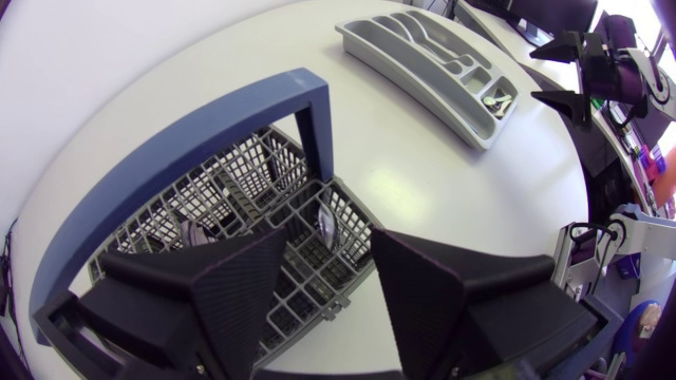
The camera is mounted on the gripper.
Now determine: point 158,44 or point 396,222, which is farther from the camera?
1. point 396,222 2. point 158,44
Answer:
2
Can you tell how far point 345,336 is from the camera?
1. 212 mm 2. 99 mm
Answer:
1
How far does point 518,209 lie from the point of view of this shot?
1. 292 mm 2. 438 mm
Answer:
1
